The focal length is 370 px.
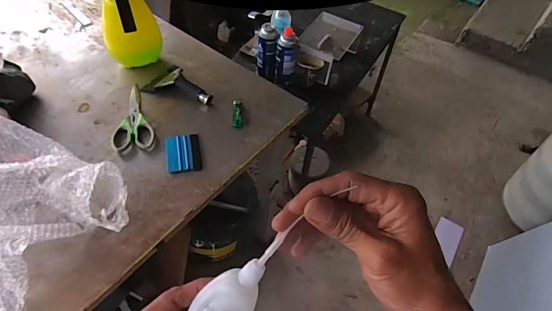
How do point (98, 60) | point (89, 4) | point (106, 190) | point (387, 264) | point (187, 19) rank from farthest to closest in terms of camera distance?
point (187, 19), point (89, 4), point (98, 60), point (106, 190), point (387, 264)

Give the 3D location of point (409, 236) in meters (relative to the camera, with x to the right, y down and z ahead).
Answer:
(0.091, 0.055, 0.252)

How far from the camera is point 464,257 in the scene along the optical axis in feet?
5.00

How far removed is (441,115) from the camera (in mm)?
1979

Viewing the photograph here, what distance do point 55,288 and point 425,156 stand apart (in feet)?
4.94

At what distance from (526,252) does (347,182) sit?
1384 mm

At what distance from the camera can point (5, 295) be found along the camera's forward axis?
0.60m

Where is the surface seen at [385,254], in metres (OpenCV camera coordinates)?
(0.073, 0.066, 0.247)

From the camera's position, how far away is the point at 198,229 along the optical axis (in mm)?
1193

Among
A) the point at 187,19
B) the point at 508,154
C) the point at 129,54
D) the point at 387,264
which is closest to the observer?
the point at 387,264

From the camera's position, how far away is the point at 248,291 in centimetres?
29.0

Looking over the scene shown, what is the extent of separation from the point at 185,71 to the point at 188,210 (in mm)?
409

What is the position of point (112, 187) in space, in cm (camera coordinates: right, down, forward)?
(-32.6, 6.4, 73.9)

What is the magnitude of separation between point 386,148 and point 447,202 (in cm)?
36.6

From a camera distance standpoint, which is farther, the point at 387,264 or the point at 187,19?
the point at 187,19

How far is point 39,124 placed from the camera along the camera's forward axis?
84.0cm

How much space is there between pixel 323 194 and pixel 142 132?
66.7 cm

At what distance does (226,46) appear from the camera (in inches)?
80.71

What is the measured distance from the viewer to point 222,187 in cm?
77.8

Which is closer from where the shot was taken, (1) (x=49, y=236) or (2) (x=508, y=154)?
(1) (x=49, y=236)

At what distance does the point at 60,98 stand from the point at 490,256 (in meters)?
1.58

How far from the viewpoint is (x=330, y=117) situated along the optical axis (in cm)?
122.6

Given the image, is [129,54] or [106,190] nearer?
[106,190]
